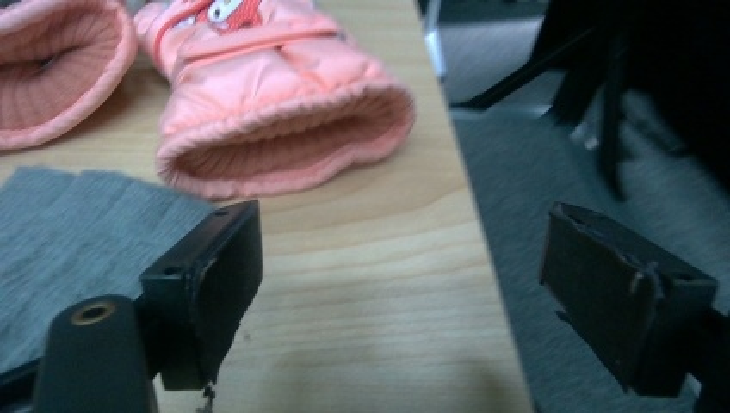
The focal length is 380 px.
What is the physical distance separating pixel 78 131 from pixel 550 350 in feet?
2.69

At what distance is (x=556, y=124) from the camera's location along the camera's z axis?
124.3cm

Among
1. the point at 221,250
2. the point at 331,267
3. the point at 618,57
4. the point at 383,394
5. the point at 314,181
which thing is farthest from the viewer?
the point at 618,57

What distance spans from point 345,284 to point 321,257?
1.5cm

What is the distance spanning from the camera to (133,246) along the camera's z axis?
12.9 cm

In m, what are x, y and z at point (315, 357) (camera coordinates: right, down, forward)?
(-0.015, 0.047, 0.116)

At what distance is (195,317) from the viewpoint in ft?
0.21

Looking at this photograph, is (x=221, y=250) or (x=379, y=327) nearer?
(x=221, y=250)

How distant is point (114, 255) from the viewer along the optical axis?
5.01 inches

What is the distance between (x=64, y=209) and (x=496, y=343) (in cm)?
15.9

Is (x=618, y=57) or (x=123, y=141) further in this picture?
(x=618, y=57)

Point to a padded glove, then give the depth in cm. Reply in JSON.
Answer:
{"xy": [284, 129], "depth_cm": 13.4}

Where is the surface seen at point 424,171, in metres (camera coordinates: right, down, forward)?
(0.028, -0.016, 0.174)

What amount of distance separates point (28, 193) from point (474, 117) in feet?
4.05

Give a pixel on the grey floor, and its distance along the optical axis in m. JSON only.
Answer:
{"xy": [551, 155], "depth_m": 1.135}

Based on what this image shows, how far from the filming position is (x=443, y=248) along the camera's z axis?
0.14 m

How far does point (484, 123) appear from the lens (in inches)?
48.11

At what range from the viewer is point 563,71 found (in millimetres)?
1199

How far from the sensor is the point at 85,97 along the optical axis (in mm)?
170
